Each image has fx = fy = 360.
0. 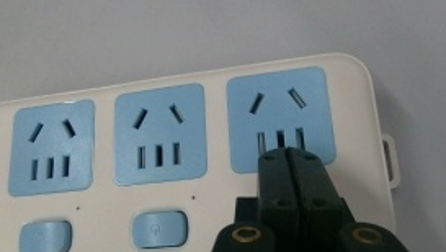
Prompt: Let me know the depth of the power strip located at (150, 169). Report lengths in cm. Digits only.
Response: 12.3

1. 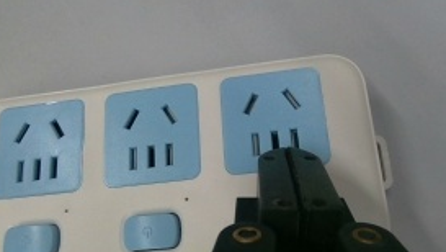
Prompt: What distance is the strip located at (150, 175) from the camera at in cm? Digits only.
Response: 11.9

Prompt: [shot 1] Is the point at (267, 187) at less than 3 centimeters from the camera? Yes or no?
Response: No

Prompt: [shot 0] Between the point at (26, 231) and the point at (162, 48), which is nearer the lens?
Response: point at (26, 231)

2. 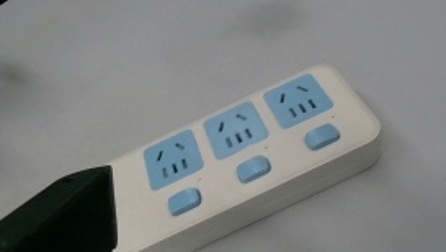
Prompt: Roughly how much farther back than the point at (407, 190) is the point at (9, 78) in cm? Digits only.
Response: 22.5

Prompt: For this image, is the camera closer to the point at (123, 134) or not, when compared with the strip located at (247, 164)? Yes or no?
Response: No

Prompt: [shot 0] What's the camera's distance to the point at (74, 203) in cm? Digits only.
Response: 12.6

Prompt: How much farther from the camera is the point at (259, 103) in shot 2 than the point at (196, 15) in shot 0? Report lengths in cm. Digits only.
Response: 5.3

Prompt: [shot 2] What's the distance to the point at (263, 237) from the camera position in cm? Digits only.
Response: 19.9

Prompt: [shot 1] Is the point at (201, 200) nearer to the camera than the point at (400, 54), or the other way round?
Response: point at (201, 200)

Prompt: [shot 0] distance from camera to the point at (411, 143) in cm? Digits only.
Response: 13.2

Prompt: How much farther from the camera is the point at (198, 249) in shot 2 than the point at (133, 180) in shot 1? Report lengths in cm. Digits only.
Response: 8.8

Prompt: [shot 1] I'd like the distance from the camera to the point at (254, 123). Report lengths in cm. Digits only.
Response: 11.8

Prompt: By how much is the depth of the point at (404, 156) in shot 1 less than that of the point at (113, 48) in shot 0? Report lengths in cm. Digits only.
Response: 4.7

